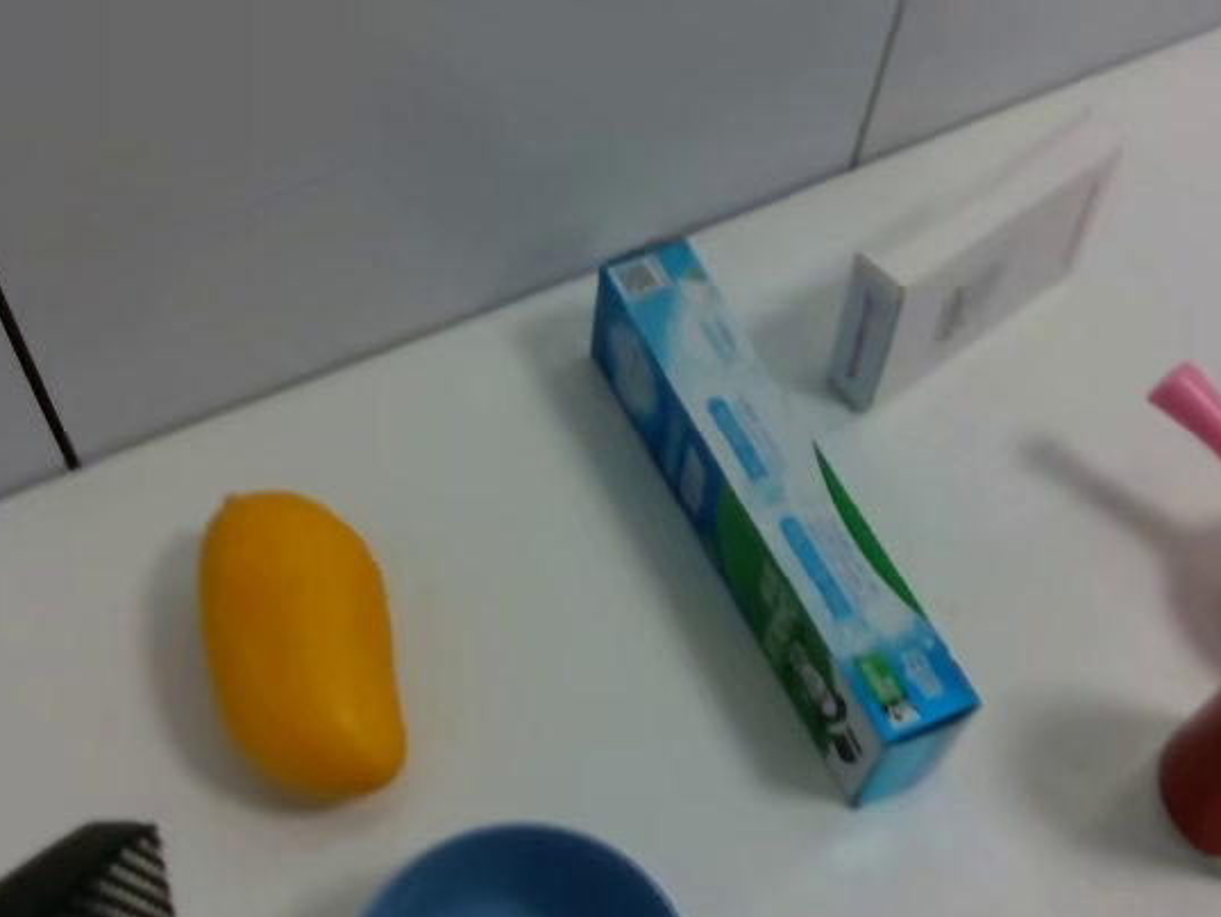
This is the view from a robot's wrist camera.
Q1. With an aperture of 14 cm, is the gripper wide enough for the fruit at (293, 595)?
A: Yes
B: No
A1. A

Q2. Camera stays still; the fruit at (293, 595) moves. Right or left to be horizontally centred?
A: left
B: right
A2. B

